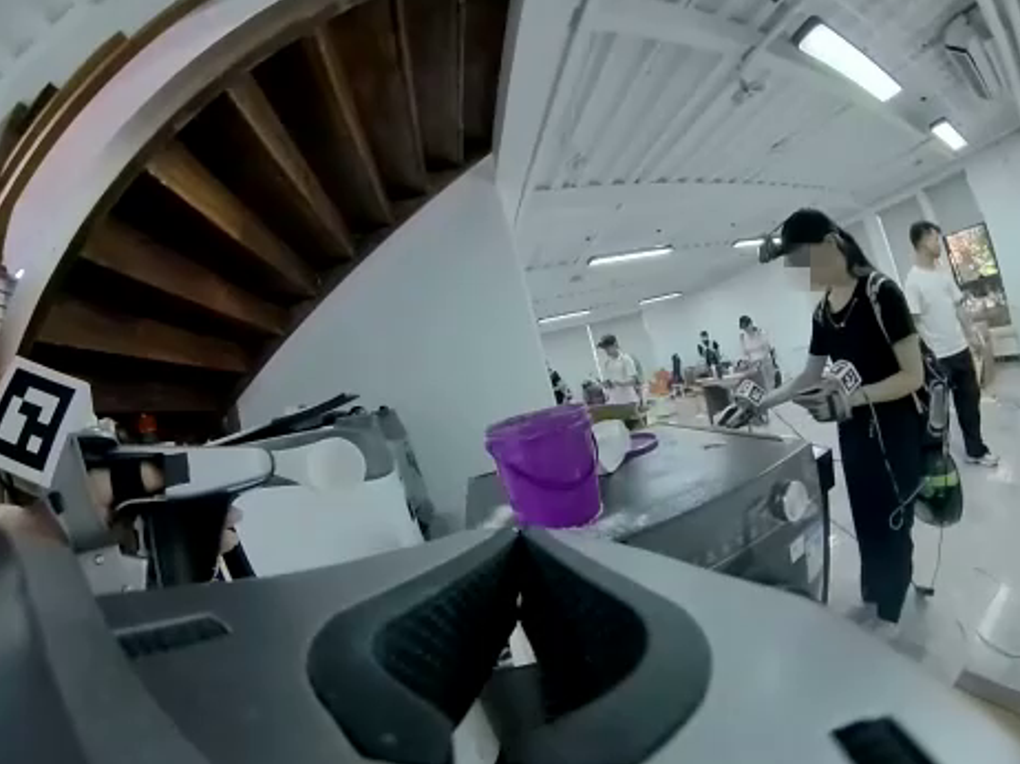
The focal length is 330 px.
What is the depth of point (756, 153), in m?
2.436
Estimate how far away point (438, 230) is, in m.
1.796
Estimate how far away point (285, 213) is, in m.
1.079
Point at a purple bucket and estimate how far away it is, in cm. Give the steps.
Location: (542, 464)
Endpoints: (501, 482), (595, 460)
Span in pixels = sqrt((595 - 501)^2 + (482 - 460)^2) = 97 px
True span ≈ 14.0 cm
Distance = focal length * true span / span in pixels = 330 * 14.0 / 97 = 47.6 cm
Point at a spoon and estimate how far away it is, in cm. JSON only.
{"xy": [316, 464], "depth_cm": 22.4}
